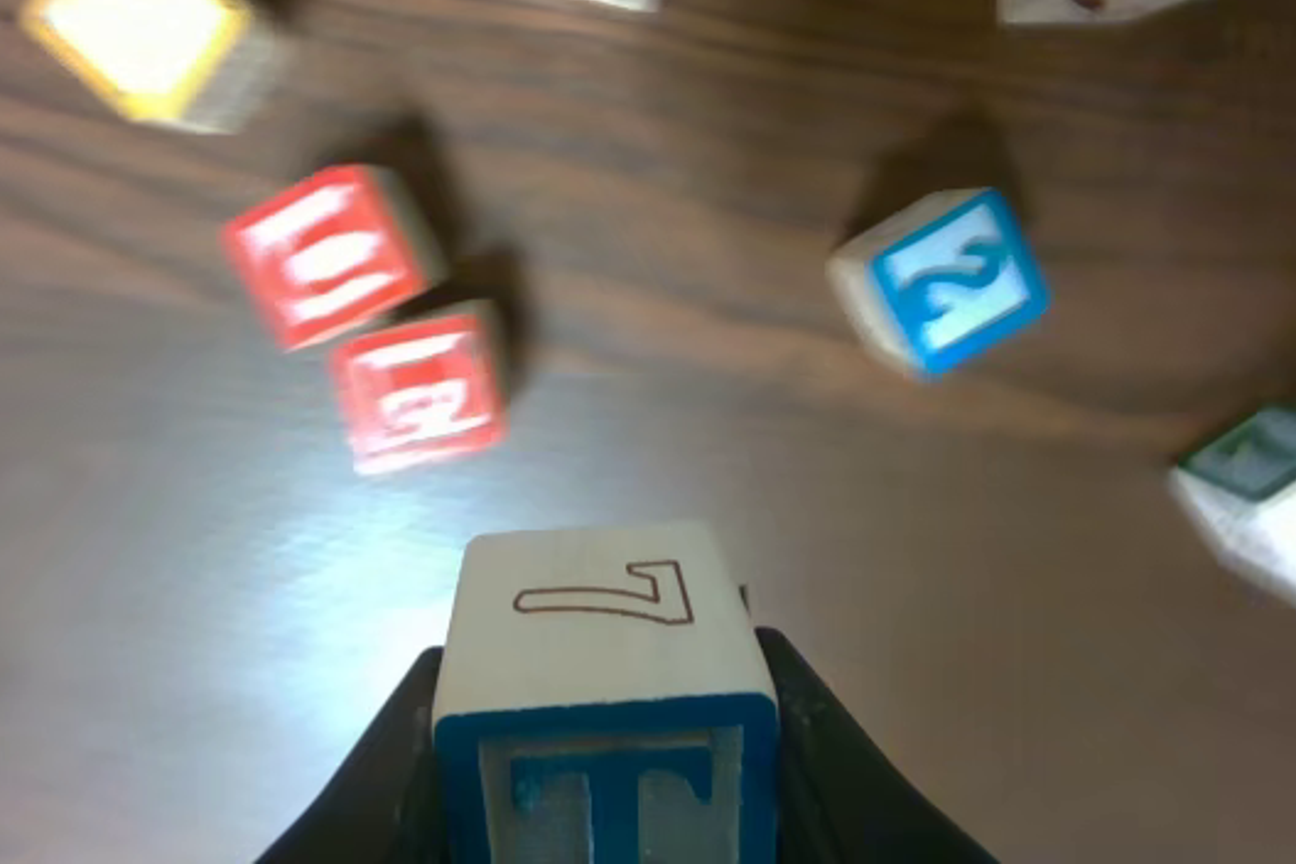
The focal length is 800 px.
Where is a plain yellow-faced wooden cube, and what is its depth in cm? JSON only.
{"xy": [165, 42], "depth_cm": 15.9}
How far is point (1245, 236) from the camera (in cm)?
19.3
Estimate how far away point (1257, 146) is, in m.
0.188
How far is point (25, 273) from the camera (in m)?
0.203
